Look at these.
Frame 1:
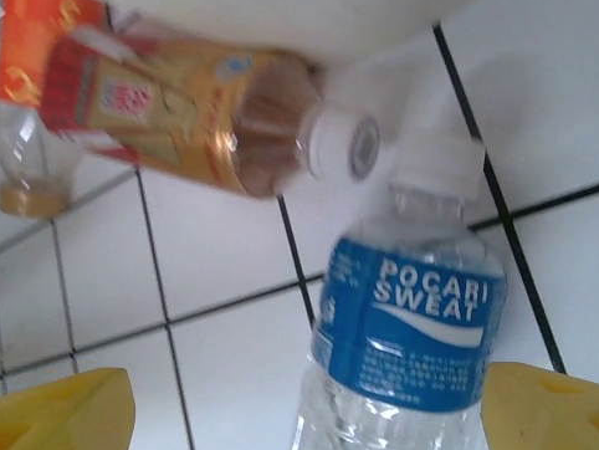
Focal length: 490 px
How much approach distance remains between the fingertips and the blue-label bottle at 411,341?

roughly 4.8 centimeters

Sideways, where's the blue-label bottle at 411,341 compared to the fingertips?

right by 3.3 centimeters

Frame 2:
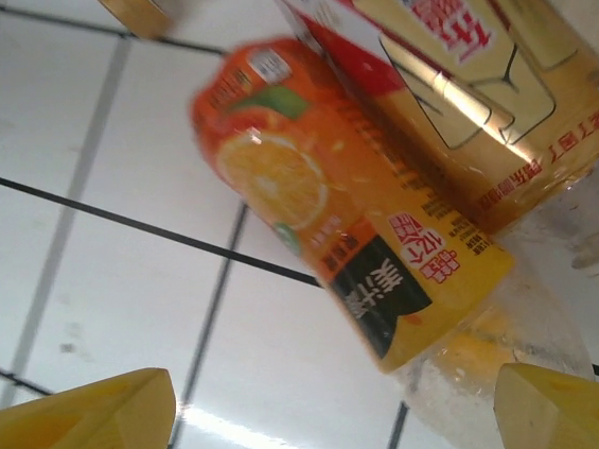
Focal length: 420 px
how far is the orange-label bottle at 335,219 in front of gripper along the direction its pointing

roughly 5.8 centimeters

